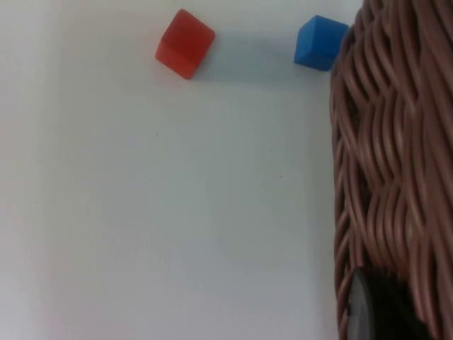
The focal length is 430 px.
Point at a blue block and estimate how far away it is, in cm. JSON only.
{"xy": [320, 42], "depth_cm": 32.5}
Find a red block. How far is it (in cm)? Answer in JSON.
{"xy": [185, 42], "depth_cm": 29.0}
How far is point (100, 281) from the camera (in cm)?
27.9
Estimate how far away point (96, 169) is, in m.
0.288
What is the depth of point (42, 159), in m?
0.278
